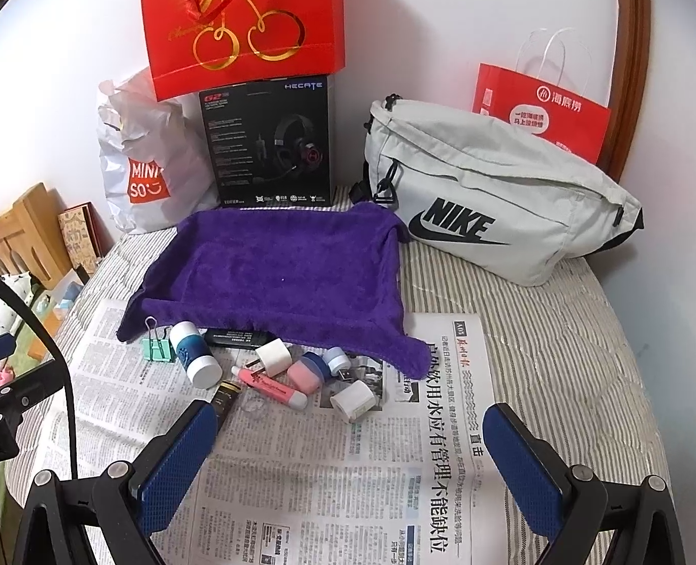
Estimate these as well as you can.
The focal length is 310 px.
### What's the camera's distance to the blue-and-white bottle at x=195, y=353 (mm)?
285 millimeters

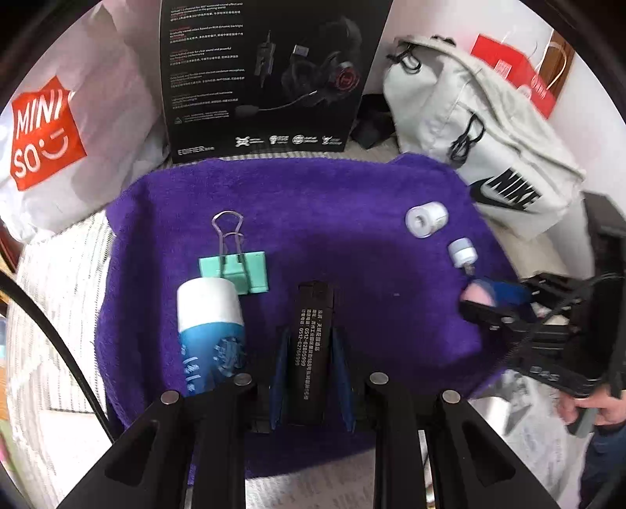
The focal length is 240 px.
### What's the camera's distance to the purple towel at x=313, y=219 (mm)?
197 millimeters

